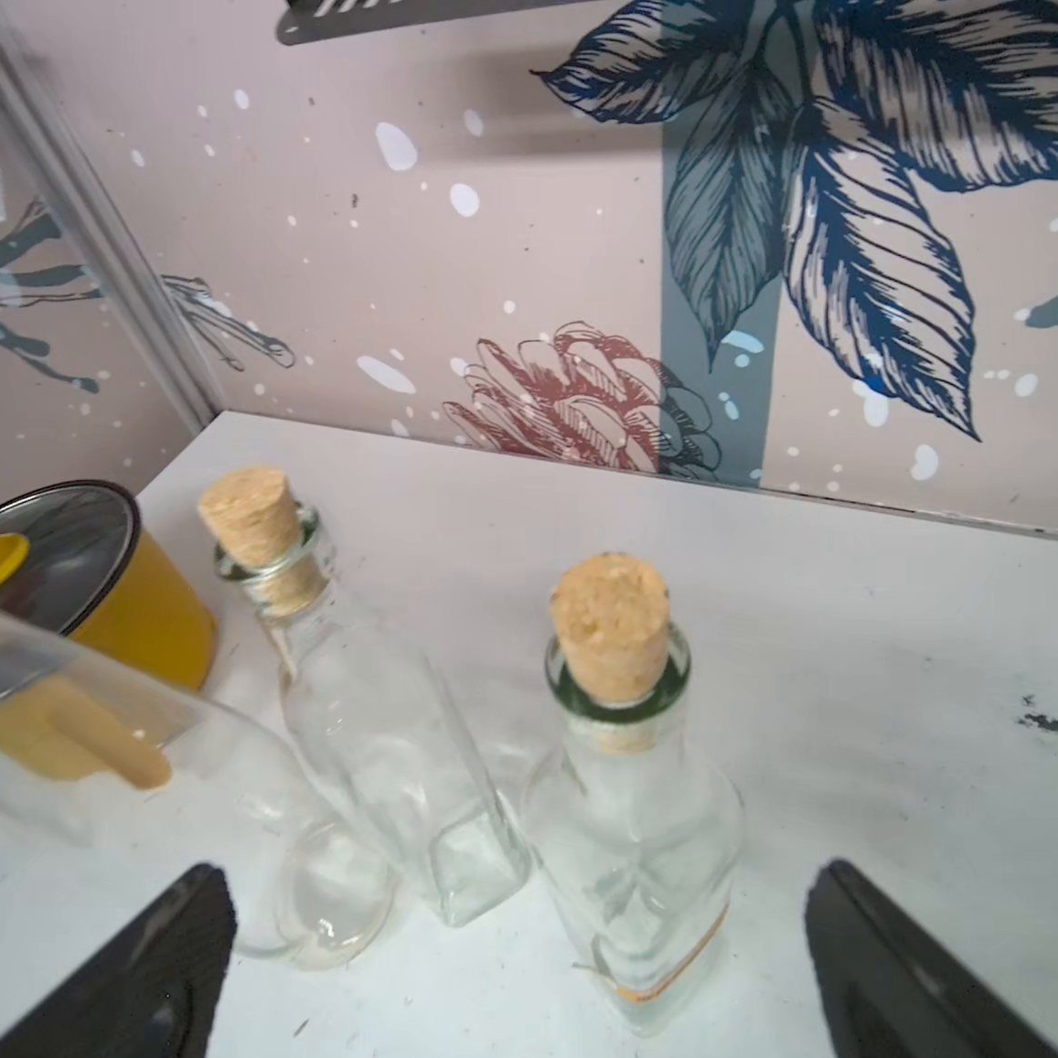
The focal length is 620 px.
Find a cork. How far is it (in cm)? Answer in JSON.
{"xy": [607, 603], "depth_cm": 11.5}
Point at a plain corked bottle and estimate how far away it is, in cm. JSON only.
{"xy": [393, 764], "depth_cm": 21.8}
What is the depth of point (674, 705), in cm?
12.2
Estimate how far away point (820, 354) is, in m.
0.445
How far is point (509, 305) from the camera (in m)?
0.518
